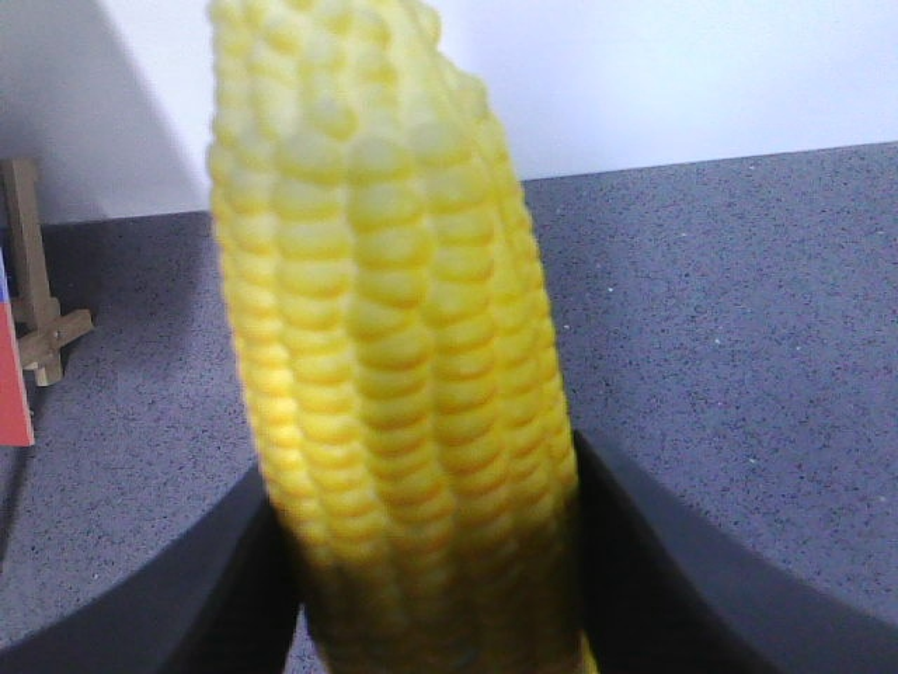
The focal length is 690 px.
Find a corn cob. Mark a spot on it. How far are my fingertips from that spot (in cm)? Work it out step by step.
Where the fingertips would meet: at (433, 480), depth ≈ 12.0 cm
Corn cob: at (385, 294), depth ≈ 8.1 cm
Forward = object depth - fingertip depth = 8.1 - 12.0 = -3.9 cm
Right of the fingertips ≈ -0.6 cm
Down from the fingertips ≈ -3.2 cm
Total distance = √(forward² + right² + down²) = √((-3.9)² + (-0.6)² + (-3.2)²) = 5.1 cm
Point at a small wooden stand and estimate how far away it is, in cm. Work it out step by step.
Location: (35, 308)
Edges: (28, 159), (61, 377)
Apparent size = √((61 - 28)² + (377 - 159)²) = 220 px
Physical size ≈ 16.6 cm
Distance from the camera = focal length × physical size / apparent size = 690 × 16.6 / 220 = 52.1 cm
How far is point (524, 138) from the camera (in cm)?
51.4
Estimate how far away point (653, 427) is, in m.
0.43
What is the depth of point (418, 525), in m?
0.09
